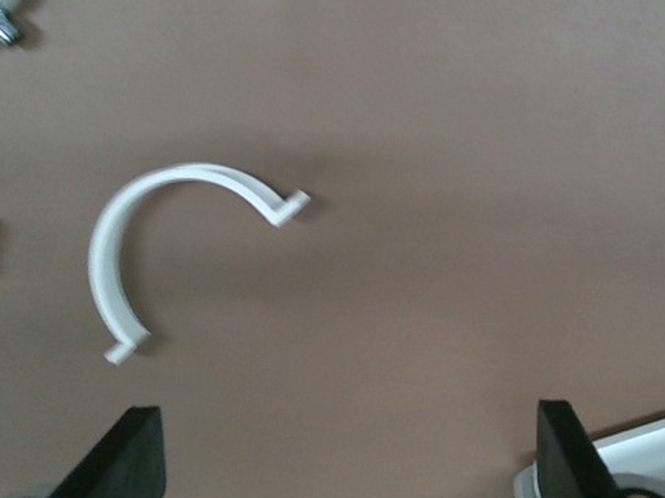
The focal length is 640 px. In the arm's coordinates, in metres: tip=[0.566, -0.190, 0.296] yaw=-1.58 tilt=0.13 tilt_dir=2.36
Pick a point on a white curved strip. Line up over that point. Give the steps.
White curved strip: at (129, 332)
Where the gripper would land: (417, 188)
Offset right in the picture ~ -0.219 m
Offset up in the picture ~ -0.107 m
Picture right, in the arm's axes = (cos(yaw), sin(yaw)) = (cos(-1.58), sin(-1.58)) = (-0.009, -1.000)
Picture up, in the arm's axes = (-sin(yaw), cos(yaw)) = (1.000, -0.009)
Move = offset right * picture right + offset up * picture up = -0.219 * (-0.009, -1.000) + (-0.107) * (1.000, -0.009) = (-0.105, 0.220) m
Target = tip + move = (0.566, -0.190) + (-0.105, 0.220) = (0.461, 0.030) m
Distance to move = sqrt((-0.105)**2 + 0.220**2) = 0.244 m
Lined up to begin with (within 0.02 m)? 0.244 >= 0.02, so no
